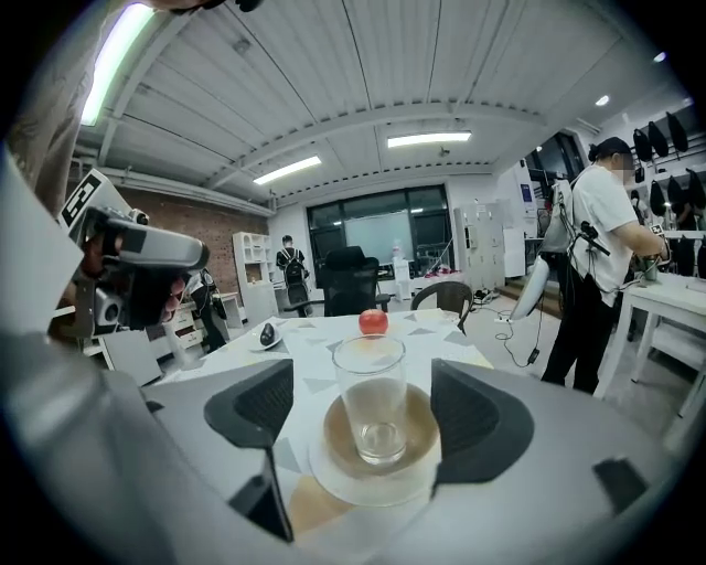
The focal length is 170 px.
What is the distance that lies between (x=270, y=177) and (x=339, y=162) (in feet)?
4.32

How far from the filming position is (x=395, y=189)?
372.4 cm

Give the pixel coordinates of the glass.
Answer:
(370,396)

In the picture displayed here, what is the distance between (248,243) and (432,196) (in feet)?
14.34

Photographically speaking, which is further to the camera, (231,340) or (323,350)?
(231,340)

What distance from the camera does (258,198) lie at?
3548 millimetres

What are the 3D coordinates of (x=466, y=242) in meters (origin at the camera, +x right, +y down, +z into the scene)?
(2.121, -0.741, 2.892)

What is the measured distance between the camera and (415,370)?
0.28 m

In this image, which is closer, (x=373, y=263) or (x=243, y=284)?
(x=373, y=263)

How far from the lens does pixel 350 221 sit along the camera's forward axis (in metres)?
4.05

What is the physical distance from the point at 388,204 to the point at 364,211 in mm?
617

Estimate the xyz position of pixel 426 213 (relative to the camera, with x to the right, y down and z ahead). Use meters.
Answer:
(1.646, -1.597, 3.680)

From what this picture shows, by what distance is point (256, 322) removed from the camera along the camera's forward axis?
3.18 m

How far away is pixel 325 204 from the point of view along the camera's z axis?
410.6 cm

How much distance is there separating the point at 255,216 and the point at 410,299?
13.925 feet

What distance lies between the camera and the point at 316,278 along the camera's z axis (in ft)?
14.06

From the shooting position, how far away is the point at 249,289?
310.5 centimetres

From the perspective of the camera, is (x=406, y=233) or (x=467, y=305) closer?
(x=467, y=305)
